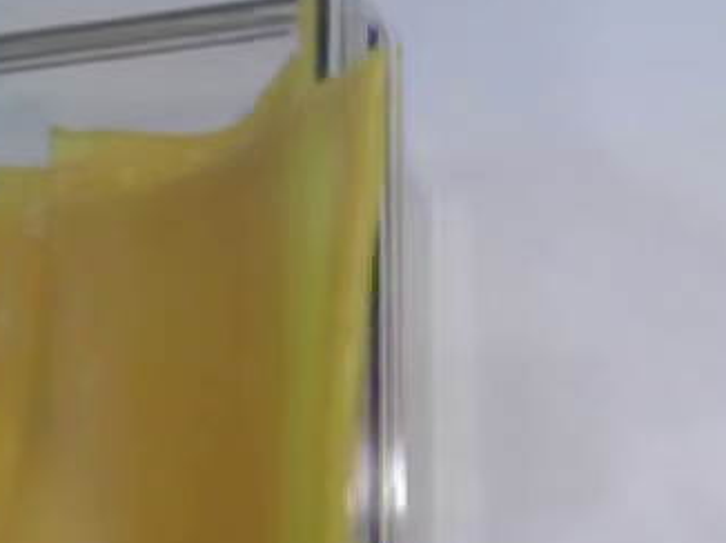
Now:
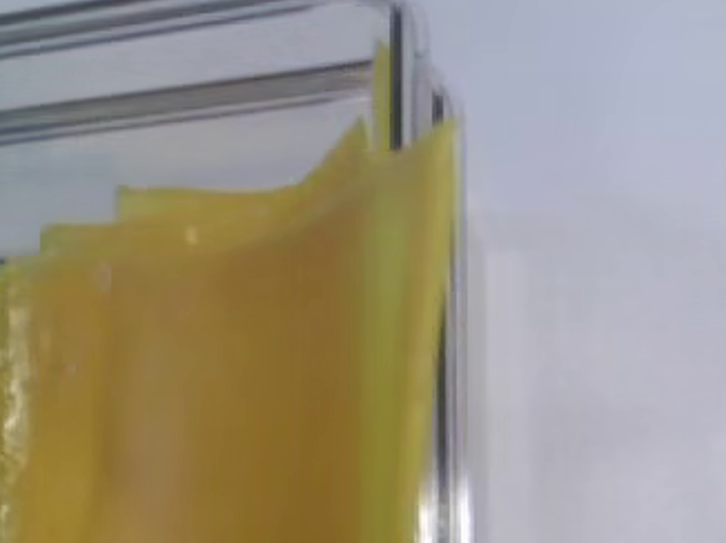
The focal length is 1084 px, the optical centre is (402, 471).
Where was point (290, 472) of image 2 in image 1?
[219, 419]
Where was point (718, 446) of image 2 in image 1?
[666, 398]
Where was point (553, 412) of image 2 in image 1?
[500, 364]
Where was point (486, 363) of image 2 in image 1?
[433, 314]
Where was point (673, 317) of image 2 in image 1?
[623, 266]
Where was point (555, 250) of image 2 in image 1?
[504, 198]
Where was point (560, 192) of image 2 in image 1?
[509, 138]
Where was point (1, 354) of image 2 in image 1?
out of view
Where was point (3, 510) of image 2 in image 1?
out of view
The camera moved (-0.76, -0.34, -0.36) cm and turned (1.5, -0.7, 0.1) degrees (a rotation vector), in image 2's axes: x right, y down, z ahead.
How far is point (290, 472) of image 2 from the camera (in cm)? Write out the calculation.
Match in image 1: (219, 419)
Lens distortion: small
Corrected for the turn = (219, 419) rotated by (-1.5, 0.7, -0.1) degrees = (233, 448)
Disparity in x = 233 - 290 = -57 px
Pixels from centre = 233 - 402 = -169 px
Depth = (focal length · move right - pixels from centre · move ahead) / disparity = (1084 · (-0.76) - (-169) · (-0.36)) / (-57) = (-823.84 - 60.84) / (-57) = -884.68 / (-57) = 15.5 cm
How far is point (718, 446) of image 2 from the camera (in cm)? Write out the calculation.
Match in image 1: (666, 398)
Lens distortion: small
Corrected for the turn = (666, 398) rotated by (-1.5, 0.7, -0.1) degrees = (680, 426)
Disparity in x = 680 - 718 = -38 px
Pixels from centre = 680 - 402 = 278 px
Depth = (focal length · move right - pixels from centre · move ahead) / disparity = (1084 · (-0.76) - 278 · (-0.36)) / (-38) = (-823.84 - (-100.08)) / (-38) = -723.76 / (-38) = 19.0 cm
